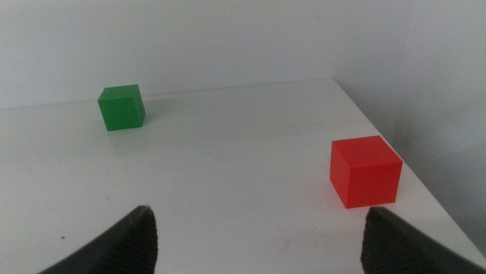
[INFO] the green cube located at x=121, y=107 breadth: 6.1 centimeters
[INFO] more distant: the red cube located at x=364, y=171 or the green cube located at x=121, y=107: the green cube
